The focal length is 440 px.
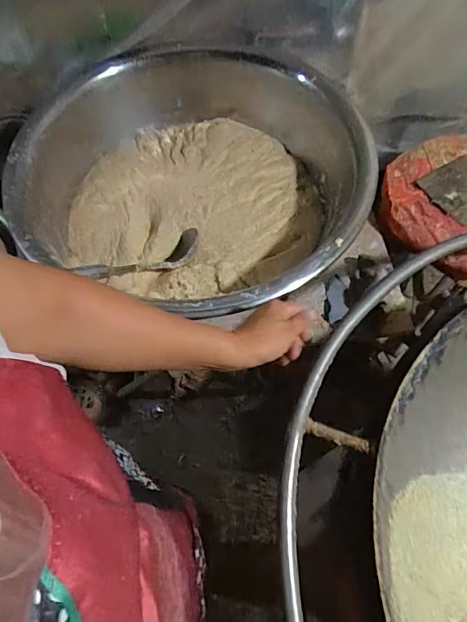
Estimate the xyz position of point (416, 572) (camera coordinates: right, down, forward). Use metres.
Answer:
(0.168, 0.242, 0.415)

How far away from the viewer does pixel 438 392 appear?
49.7cm

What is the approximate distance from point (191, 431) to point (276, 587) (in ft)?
1.527

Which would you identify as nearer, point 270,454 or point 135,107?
point 135,107

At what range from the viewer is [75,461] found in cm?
21.4

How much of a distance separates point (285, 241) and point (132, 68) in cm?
48.7

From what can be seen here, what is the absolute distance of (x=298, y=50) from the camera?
3.114 ft

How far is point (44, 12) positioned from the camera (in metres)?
0.906

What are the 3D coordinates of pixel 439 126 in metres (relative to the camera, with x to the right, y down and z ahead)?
(0.466, -0.418, 1.005)

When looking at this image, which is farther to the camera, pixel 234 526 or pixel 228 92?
pixel 234 526

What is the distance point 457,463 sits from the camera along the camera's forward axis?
1.501 ft

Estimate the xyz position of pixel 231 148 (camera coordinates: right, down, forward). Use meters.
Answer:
(-0.005, -0.340, 0.918)

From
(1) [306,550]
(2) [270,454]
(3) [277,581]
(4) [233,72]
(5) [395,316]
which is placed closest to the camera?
(5) [395,316]

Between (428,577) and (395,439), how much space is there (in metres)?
0.124

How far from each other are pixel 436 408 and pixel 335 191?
1.467 feet

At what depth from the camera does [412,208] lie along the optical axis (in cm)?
81.3

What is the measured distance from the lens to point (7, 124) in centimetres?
94.7

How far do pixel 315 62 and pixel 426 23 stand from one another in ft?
0.694

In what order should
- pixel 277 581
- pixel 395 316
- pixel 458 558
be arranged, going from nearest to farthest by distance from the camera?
pixel 458 558
pixel 395 316
pixel 277 581

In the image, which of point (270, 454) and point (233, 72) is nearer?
point (233, 72)

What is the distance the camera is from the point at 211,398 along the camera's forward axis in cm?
139.2

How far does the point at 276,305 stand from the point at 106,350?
22.4cm

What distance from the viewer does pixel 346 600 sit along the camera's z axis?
93.4cm
